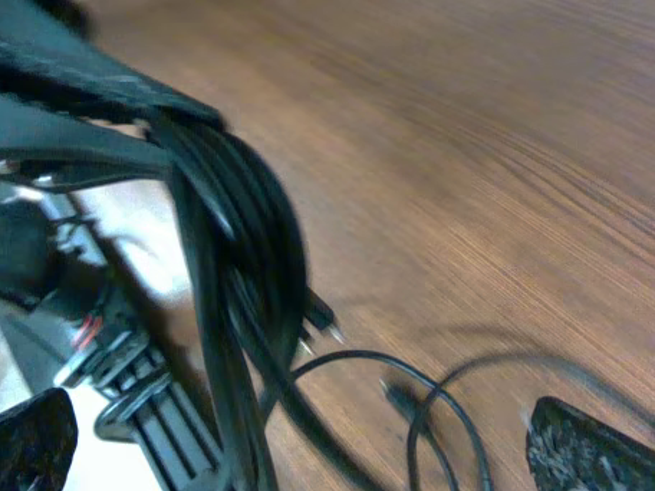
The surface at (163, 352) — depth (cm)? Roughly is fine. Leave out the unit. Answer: 43
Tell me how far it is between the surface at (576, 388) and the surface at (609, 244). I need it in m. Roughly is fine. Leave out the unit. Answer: 0.11
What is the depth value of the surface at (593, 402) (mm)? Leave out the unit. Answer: 315
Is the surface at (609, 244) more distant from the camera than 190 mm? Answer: yep
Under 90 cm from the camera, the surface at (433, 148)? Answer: yep
